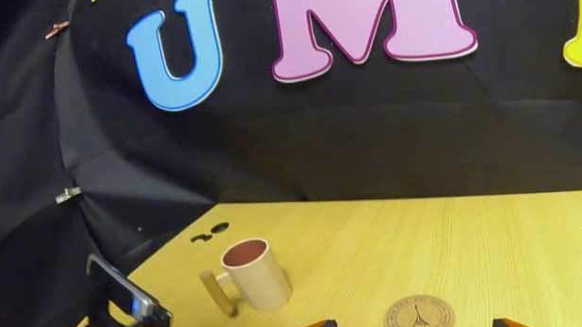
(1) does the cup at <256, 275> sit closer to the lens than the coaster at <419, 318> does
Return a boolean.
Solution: false
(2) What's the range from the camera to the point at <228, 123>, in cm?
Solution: 66.9
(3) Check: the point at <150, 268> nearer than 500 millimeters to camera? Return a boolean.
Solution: false
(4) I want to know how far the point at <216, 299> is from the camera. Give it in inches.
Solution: 15.5
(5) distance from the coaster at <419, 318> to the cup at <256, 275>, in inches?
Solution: 8.8
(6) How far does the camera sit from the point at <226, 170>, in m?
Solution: 0.765
